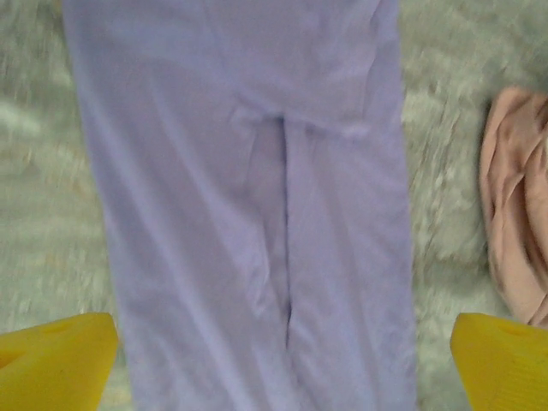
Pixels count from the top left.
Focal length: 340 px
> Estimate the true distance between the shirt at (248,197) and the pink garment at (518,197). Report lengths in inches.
10.8 in
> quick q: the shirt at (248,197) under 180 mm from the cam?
No
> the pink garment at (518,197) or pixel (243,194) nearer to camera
Pixel (243,194)
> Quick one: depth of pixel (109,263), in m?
0.226 m
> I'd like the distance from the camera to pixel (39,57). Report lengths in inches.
8.4 in
